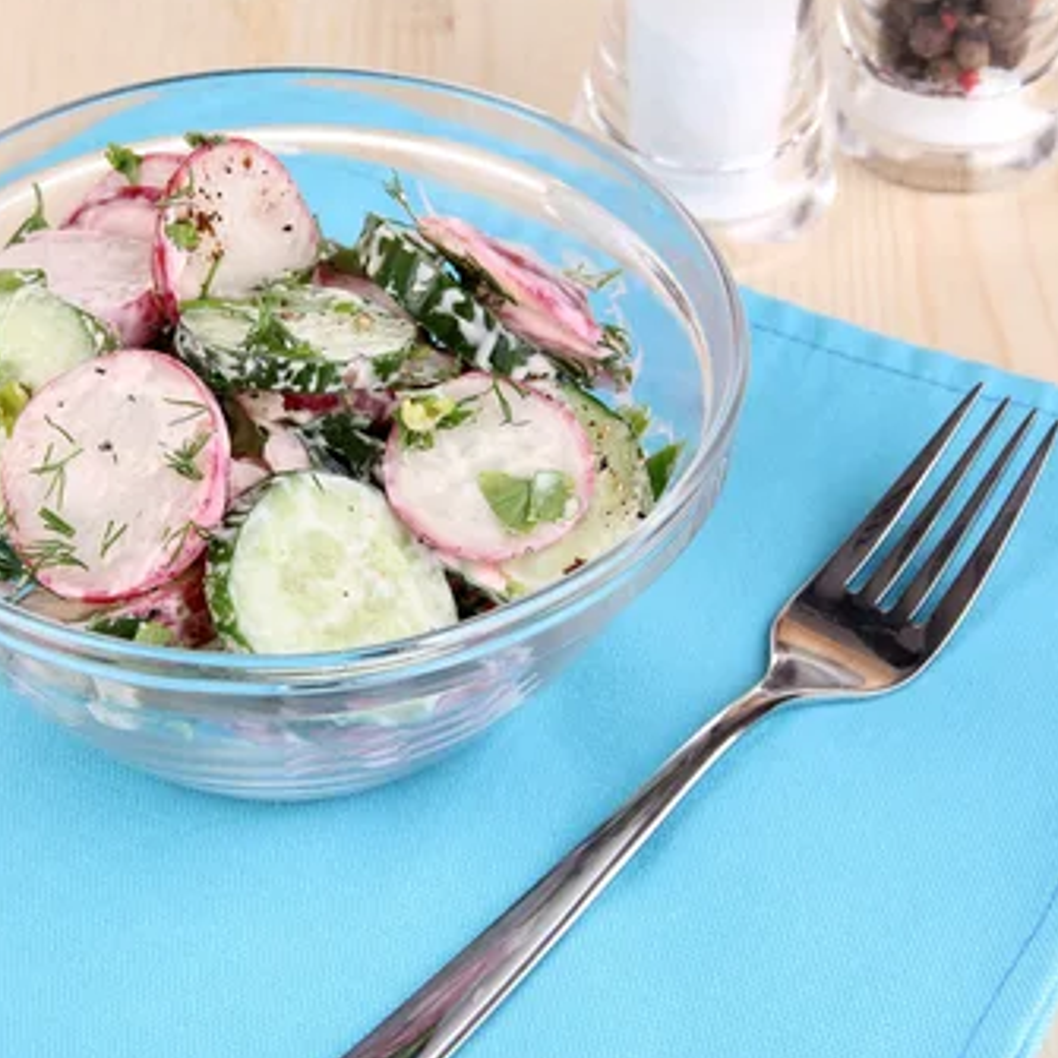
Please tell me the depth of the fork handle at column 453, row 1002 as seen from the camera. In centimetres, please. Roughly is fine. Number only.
49
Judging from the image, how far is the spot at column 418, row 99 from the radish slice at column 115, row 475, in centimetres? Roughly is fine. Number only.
12
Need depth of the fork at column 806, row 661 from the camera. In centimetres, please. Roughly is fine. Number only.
54
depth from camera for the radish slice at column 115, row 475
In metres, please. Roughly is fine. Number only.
0.49
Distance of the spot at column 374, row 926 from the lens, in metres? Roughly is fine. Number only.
0.51
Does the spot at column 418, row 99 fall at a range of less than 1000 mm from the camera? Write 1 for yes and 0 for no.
1
